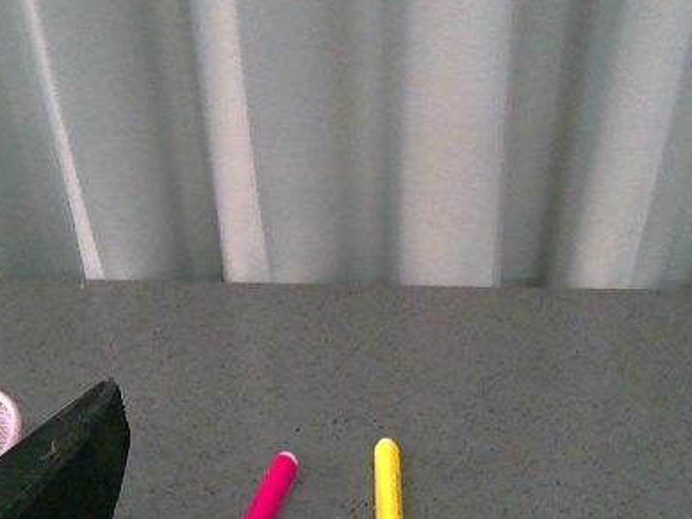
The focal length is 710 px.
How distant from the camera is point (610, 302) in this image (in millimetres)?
625

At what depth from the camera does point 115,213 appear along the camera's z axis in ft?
2.06

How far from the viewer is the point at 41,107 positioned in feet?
1.90

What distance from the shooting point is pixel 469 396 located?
1.689 feet

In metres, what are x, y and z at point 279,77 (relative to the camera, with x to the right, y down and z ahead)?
(-0.052, -0.142, 0.552)

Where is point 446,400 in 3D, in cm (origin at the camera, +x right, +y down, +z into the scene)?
(7.2, 10.1, 51.1)

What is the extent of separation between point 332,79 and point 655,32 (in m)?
0.25

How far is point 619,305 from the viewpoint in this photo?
619mm

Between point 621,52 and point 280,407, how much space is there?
371mm

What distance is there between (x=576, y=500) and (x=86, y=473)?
1.318ft

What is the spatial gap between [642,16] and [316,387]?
367 mm

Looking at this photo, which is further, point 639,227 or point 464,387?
point 639,227

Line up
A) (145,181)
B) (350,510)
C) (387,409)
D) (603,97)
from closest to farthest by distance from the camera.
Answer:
(350,510) → (387,409) → (603,97) → (145,181)

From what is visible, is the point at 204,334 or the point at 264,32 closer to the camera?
the point at 264,32

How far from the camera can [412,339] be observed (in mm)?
578

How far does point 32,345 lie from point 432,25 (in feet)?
1.33

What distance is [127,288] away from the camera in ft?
2.14

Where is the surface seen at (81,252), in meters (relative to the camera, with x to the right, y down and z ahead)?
(-0.247, -0.007, 0.662)

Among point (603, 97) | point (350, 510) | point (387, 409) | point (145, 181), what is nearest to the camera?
point (350, 510)

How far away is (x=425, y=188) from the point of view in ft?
1.98

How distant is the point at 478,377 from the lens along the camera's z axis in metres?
0.53

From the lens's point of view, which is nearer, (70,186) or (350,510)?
(350,510)

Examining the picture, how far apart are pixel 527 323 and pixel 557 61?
216 millimetres
